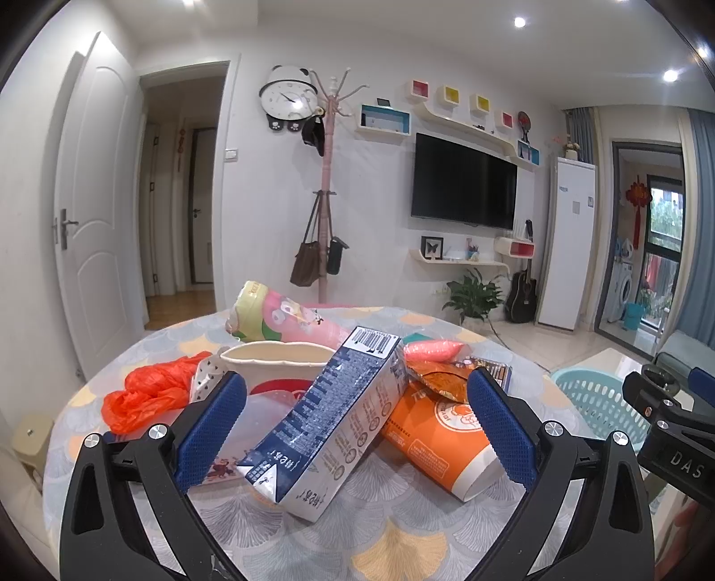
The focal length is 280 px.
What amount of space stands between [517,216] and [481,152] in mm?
719

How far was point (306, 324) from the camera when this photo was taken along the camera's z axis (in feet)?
0.709

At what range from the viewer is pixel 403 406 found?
0.190 m

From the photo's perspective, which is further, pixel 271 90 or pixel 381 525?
pixel 271 90

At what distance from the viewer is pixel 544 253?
231.0cm

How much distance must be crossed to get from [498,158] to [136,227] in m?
3.036

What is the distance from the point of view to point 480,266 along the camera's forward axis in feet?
7.102

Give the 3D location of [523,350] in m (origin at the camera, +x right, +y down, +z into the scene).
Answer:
(1.292, 0.421, 1.829)

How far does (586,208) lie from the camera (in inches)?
70.16

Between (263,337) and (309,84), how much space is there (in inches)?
72.14

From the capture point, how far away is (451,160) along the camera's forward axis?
1765 millimetres

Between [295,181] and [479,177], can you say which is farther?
[479,177]

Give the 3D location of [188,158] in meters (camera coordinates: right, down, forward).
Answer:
(-1.972, -1.595, 2.459)

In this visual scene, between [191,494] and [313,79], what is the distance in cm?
199.7

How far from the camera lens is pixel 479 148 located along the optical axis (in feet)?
6.082

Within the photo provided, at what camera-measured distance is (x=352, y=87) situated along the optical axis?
4.837ft

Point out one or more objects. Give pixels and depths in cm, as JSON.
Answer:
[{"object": "blue milk carton", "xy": [331, 425], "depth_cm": 14.2}, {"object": "orange paper cup", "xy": [440, 436], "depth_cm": 15.8}, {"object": "table", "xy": [393, 528], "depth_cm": 13.1}]

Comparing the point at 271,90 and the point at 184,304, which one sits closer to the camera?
the point at 271,90
